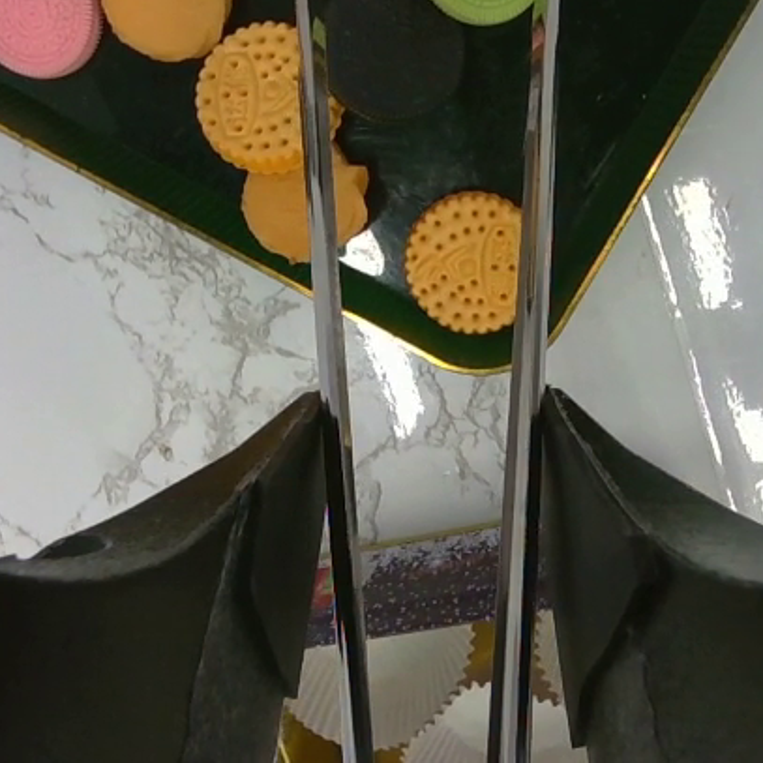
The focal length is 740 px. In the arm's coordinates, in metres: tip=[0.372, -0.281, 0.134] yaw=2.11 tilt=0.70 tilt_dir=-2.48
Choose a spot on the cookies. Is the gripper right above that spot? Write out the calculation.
Cookies: pixel (462, 261)
Going straight down, the gripper lands at: (465, 313)
Gap right in the picture ≈ -0.001 m
Gap up in the picture ≈ 0.018 m
Picture right, in the arm's axes = (cos(yaw), sin(yaw)) = (cos(2.11), sin(2.11)) = (-0.513, 0.858)
Picture up, in the arm's axes = (-sin(yaw), cos(yaw)) = (-0.858, -0.513)
Move = gap right × picture right + gap up × picture up = -0.001 × (-0.513, 0.858) + 0.018 × (-0.858, -0.513) = (-0.015, -0.010) m
Target = tip + move = (0.372, -0.281) + (-0.015, -0.010) = (0.357, -0.291) m
Distance to move = √((-0.015)² + (-0.010)²) = 0.018 m
Lined up (within 0.02 m)? 0.018 < 0.02, so yes
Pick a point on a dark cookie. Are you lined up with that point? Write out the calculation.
Dark cookie: pixel (392, 44)
Going straight down, the gripper lands at: (465, 313)
Gap right in the picture ≈ -0.021 m
Gap up in the picture ≈ 0.086 m
Picture right, in the arm's axes = (cos(yaw), sin(yaw)) = (cos(2.11), sin(2.11)) = (-0.513, 0.858)
Picture up, in the arm's axes = (-sin(yaw), cos(yaw)) = (-0.858, -0.513)
Move = gap right × picture right + gap up × picture up = -0.021 × (-0.513, 0.858) + 0.086 × (-0.858, -0.513) = (-0.063, -0.062) m
Target = tip + move = (0.372, -0.281) + (-0.063, -0.062) = (0.309, -0.343) m
Distance to move = √((-0.063)² + (-0.062)²) = 0.088 m
Lined up (within 0.02 m)? 0.088 ≥ 0.02, so no
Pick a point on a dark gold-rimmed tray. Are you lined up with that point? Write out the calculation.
Dark gold-rimmed tray: pixel (672, 87)
Going straight down, the gripper lands at: (465, 313)
Gap right in the picture ≈ 0.066 m
Gap up in the picture ≈ 0.073 m
Picture right, in the arm's axes = (cos(yaw), sin(yaw)) = (cos(2.11), sin(2.11)) = (-0.513, 0.858)
Picture up, in the arm's axes = (-sin(yaw), cos(yaw)) = (-0.858, -0.513)
Move = gap right × picture right + gap up × picture up = 0.066 × (-0.513, 0.858) + 0.073 × (-0.858, -0.513) = (-0.096, 0.019) m
Target = tip + move = (0.372, -0.281) + (-0.096, 0.019) = (0.276, -0.262) m
Distance to move = √((-0.096)² + 0.019²) = 0.098 m
Lined up (within 0.02 m)? 0.098 ≥ 0.02, so no
